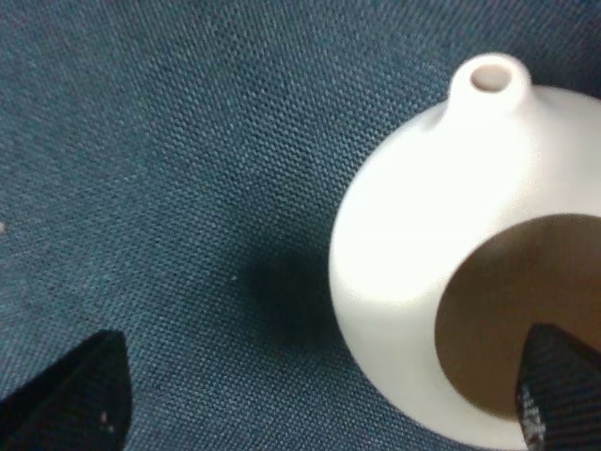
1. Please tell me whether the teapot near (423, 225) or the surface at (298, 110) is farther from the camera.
The surface at (298, 110)
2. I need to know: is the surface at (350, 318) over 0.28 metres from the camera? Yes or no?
No
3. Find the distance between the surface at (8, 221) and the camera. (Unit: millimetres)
168 millimetres
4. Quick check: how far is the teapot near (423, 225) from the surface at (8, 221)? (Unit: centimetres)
12.3 centimetres
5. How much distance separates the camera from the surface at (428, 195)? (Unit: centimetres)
11.0 centimetres
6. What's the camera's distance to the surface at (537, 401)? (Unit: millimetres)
104 millimetres
